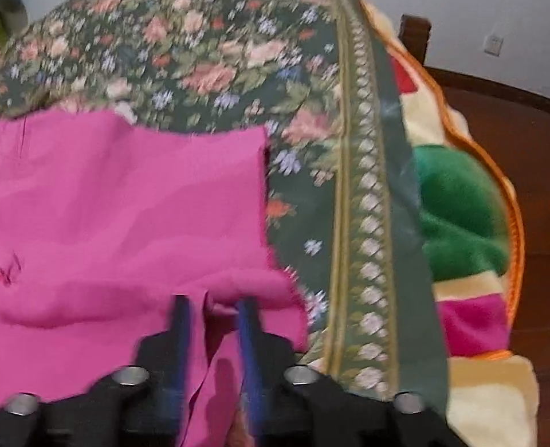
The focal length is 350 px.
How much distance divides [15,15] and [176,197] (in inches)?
69.60

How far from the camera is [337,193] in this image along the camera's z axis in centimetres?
25.1

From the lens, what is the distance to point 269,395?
0.252ft

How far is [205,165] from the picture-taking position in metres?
0.275

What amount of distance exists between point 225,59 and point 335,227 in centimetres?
30.0

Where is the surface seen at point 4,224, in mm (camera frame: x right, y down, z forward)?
(-214, 1, 223)

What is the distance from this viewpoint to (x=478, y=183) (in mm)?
250

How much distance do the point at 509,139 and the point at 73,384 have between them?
1622mm

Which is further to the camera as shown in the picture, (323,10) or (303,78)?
(323,10)

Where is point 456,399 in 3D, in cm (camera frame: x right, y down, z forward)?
(9.2, 8.2, 14.0)

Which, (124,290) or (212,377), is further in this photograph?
(124,290)

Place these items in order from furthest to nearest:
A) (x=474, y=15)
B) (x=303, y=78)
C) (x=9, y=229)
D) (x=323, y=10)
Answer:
(x=474, y=15)
(x=323, y=10)
(x=303, y=78)
(x=9, y=229)

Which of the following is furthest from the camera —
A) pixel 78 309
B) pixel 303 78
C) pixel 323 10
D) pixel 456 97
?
pixel 456 97

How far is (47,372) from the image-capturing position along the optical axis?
0.156 meters

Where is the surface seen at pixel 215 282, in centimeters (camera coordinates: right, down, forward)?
(-2.9, 2.8, 16.8)

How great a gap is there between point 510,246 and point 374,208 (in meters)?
0.124

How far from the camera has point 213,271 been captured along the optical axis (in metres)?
0.194

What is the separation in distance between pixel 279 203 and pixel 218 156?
2.91 inches

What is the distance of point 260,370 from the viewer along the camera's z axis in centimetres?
8.5

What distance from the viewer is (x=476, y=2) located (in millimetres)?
1073

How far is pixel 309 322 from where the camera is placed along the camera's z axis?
186mm

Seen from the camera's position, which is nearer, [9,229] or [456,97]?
[9,229]

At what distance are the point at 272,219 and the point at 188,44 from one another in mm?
372
